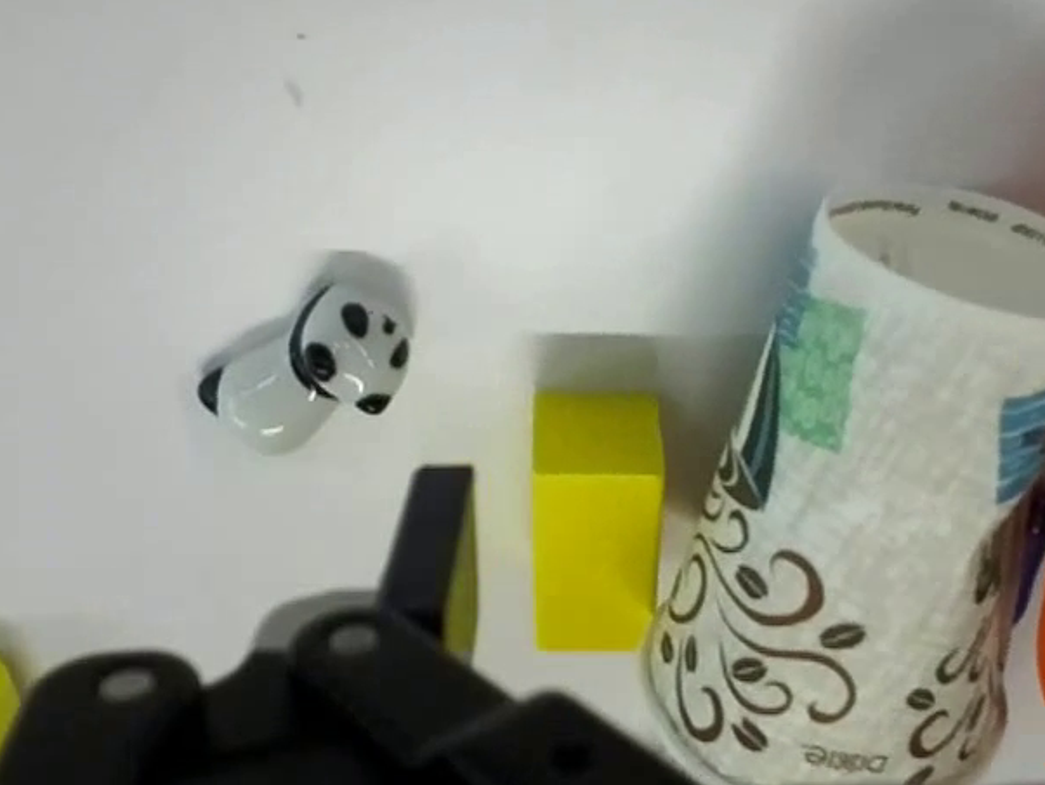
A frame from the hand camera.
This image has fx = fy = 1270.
Query: Taking the yellow block at column 601, row 464 as the reference point, is the paper cup to the right or to the left in the picture?
Result: Right.
Query: Based on the image, is the yellow block at column 601, row 464 less than 0.01m across?
Result: No.
Query: In the image, to move the yellow block at column 601, row 464 to the paper cup, is the direction down or up?
Result: Down.
